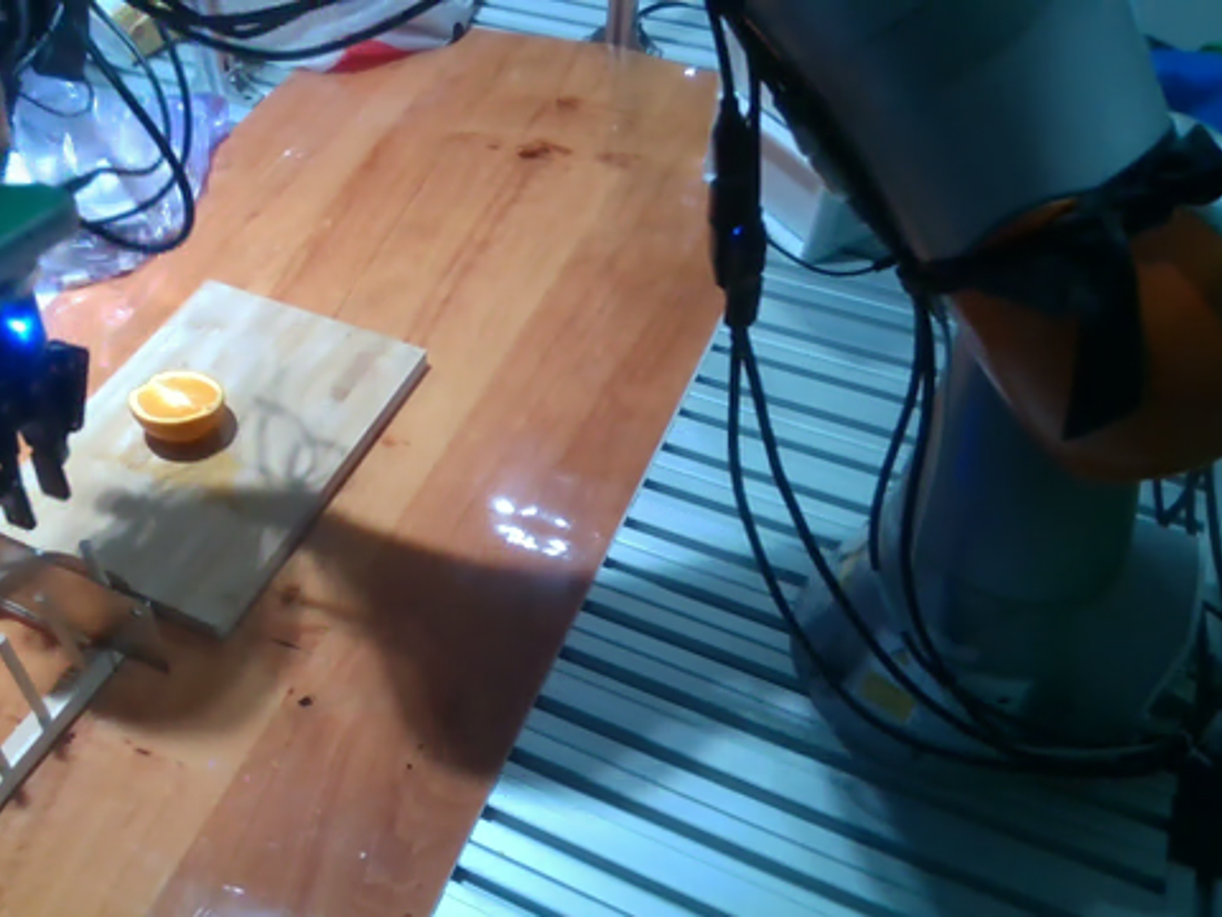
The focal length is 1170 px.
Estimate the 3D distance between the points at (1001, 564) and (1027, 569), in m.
0.013
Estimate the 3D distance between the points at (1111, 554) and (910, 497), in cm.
10.7
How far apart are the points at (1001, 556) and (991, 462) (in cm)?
5.3
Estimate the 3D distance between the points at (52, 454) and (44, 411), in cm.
4.2
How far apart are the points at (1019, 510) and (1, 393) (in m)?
0.604
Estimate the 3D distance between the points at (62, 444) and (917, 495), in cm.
54.4
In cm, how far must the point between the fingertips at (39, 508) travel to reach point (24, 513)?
2.8
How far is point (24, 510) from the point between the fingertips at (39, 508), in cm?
2.9
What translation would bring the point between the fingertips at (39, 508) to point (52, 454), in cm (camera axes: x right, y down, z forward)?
1.3, -3.7, -1.4
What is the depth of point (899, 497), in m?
0.698
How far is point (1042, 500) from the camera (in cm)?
65.2
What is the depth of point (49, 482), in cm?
80.8
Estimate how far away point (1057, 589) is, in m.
0.647
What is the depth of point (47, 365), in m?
0.755
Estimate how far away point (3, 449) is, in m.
0.733
